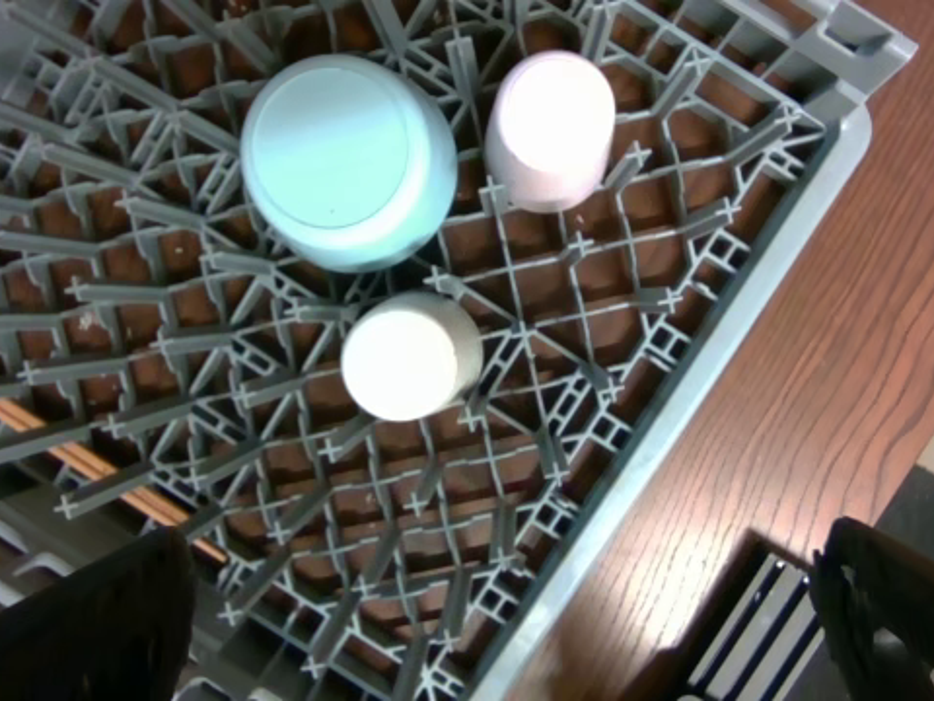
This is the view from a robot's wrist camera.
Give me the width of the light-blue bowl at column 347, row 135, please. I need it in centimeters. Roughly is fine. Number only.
11
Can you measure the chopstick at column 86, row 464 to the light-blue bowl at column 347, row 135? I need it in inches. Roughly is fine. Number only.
11
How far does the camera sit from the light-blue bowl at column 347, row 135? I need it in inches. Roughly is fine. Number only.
13
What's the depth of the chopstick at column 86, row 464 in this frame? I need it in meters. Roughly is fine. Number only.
0.41
